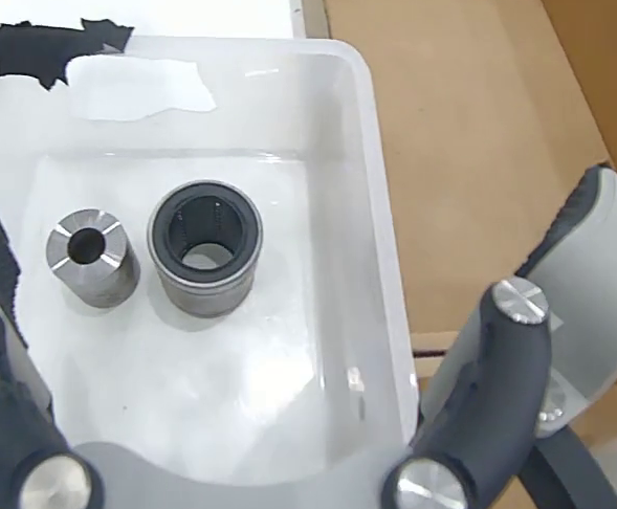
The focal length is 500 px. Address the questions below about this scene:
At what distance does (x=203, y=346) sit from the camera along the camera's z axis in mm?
282

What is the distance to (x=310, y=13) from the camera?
0.32 metres

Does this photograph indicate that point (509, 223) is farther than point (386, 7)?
No

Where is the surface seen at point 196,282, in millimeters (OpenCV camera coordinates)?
(-49, 12, 218)

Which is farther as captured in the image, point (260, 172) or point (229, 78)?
point (260, 172)

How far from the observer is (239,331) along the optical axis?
287 millimetres

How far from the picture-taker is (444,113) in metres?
0.35

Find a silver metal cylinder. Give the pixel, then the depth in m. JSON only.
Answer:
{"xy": [91, 258], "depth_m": 0.246}

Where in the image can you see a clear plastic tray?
(368, 126)

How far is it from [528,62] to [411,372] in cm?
28.9

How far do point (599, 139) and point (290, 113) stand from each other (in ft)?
0.76

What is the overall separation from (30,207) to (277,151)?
6.05 inches

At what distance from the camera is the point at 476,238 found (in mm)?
321

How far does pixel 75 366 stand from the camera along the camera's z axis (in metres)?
0.27

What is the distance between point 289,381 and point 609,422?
176 millimetres

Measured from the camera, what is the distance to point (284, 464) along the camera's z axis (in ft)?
0.89

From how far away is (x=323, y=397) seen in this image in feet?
0.93

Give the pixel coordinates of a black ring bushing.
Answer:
(207, 247)

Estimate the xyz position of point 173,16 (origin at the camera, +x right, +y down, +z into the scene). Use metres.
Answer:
(-0.104, -0.178, 0.348)

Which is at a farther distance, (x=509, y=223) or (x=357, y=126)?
(x=509, y=223)
